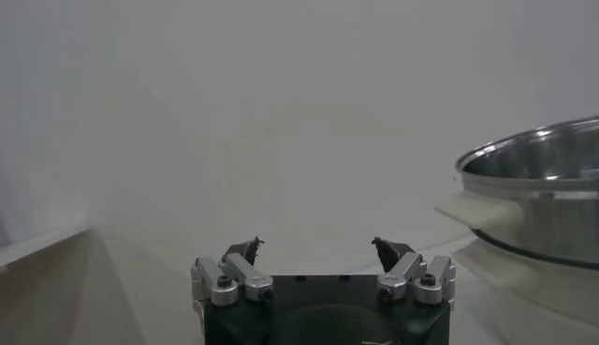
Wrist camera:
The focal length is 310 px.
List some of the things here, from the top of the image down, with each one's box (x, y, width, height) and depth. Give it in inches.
- stainless steel steamer pot: [436, 116, 163, 153]; 10.0 in
- white shelf: [0, 225, 88, 48]; 21.7 in

